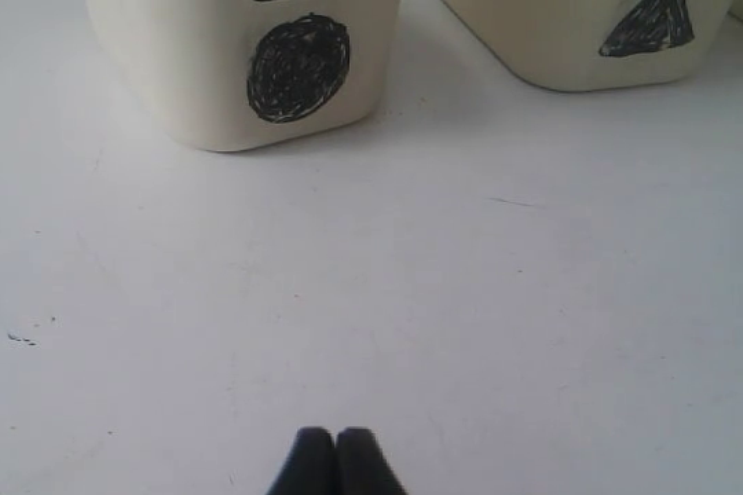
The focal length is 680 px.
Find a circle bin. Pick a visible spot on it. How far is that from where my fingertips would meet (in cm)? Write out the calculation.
Where the fingertips would meet: pixel (335, 477), depth: about 12.0 cm
Circle bin: pixel (246, 68), depth: about 36.8 cm
Ahead = object depth - fingertip depth = 36.8 - 12.0 = 24.8 cm
Right of the fingertips: about -4.4 cm
Down from the fingertips: about -15.6 cm
Distance = sqrt(ahead^2 + right^2 + down^2) = sqrt(24.8^2 + (-4.4)^2 + (-15.6)^2) = 29.6 cm
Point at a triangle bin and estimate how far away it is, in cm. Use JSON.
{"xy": [603, 39], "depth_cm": 45.9}
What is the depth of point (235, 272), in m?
0.34
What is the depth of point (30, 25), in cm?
54.0
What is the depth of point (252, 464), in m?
0.26
